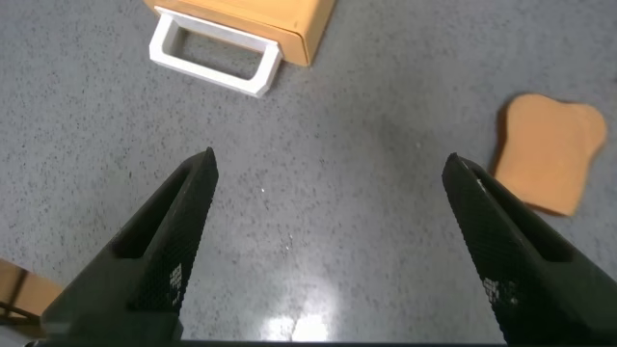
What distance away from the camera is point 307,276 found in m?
0.349

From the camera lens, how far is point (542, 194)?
31.1 cm

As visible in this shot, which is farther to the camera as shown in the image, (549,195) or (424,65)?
(424,65)

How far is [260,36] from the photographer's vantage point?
325 millimetres

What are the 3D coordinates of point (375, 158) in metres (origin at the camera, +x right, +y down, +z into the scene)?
(0.078, -0.021, 0.354)

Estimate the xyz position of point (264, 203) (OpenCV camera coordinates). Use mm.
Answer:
(-48, 31, 363)

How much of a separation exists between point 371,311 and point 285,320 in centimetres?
9.5

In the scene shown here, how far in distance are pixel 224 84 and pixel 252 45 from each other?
0.053 m

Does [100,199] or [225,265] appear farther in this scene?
[100,199]

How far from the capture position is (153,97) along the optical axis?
1.286ft

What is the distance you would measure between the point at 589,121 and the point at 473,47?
0.138 meters

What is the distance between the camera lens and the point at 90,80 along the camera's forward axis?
0.405 meters

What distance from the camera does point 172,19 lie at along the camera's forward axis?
1.159 feet

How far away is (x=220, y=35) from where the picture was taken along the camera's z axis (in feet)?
1.148

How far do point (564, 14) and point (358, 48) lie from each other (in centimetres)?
23.1

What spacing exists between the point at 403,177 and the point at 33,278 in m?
0.471

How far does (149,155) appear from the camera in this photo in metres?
0.385

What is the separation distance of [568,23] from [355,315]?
401 millimetres

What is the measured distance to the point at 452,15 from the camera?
361 mm

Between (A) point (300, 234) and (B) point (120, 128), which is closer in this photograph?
(A) point (300, 234)

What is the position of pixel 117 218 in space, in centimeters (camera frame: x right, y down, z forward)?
(-23.1, 5.1, 38.0)
